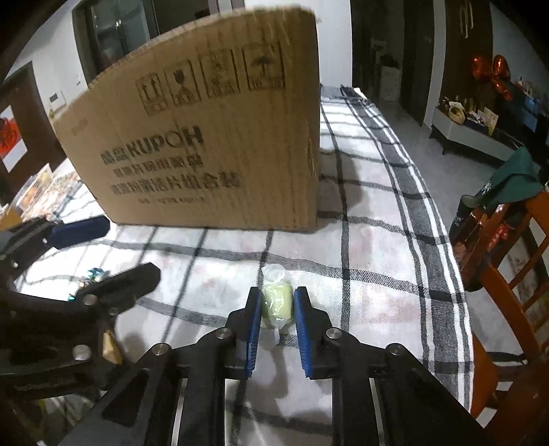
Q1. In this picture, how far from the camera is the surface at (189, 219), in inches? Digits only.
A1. 6.8

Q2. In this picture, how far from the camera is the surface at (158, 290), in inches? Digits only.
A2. 5.8

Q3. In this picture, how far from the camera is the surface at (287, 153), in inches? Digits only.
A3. 4.3

